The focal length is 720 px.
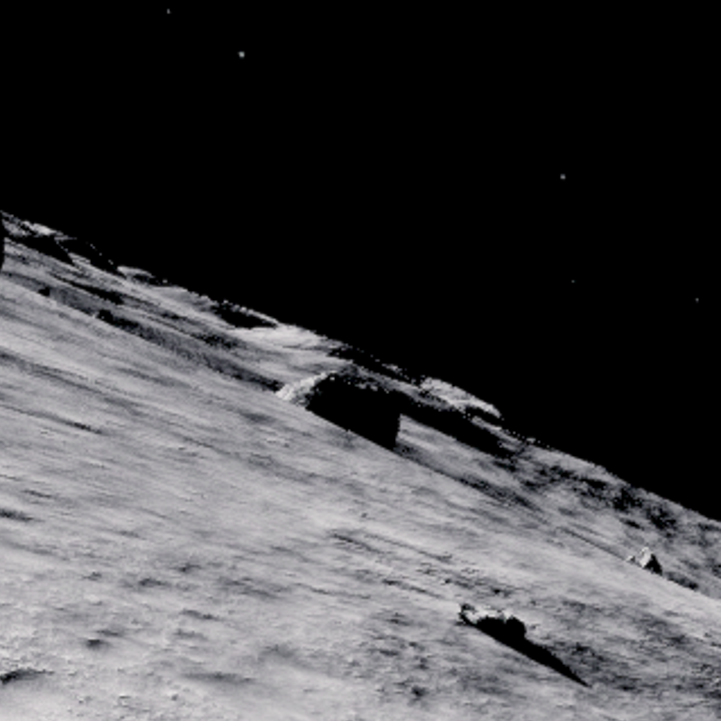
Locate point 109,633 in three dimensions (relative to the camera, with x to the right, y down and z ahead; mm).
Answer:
(-2720, 2997, 7995)

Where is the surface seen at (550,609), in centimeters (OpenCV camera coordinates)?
(607, 796, 2302)

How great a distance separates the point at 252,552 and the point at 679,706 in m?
10.5

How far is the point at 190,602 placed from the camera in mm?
10218

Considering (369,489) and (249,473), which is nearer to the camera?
(249,473)

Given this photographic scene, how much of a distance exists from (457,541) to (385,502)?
3946 mm

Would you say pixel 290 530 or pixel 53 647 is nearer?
pixel 53 647

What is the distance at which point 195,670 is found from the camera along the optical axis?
26.0 ft

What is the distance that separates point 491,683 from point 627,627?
51.2 feet

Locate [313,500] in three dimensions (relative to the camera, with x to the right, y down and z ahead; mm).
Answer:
(-1581, 4835, 24787)

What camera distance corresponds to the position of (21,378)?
24.5 metres

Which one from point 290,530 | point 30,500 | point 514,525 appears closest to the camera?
point 30,500

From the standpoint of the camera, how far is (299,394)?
7529 cm

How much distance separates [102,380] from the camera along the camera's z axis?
3319 cm

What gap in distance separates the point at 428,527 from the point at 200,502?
14794mm

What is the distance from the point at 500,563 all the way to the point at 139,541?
63.2 feet

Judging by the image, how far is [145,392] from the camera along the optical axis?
35.9 m

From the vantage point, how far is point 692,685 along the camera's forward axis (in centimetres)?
1986

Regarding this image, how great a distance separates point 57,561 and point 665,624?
2714 cm

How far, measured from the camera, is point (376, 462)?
4950 centimetres

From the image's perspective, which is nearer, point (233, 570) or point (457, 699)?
point (457, 699)

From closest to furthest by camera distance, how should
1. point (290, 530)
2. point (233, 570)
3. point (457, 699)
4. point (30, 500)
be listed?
point (457, 699), point (30, 500), point (233, 570), point (290, 530)

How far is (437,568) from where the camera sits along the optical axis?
866 inches
